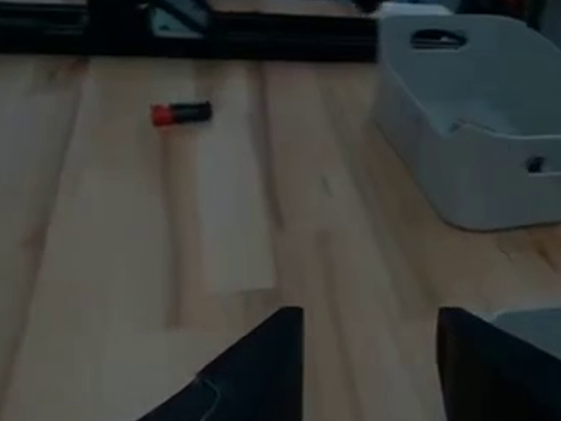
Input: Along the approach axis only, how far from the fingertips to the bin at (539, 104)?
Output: Around 0.382 metres.
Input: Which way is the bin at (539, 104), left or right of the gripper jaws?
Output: Right.
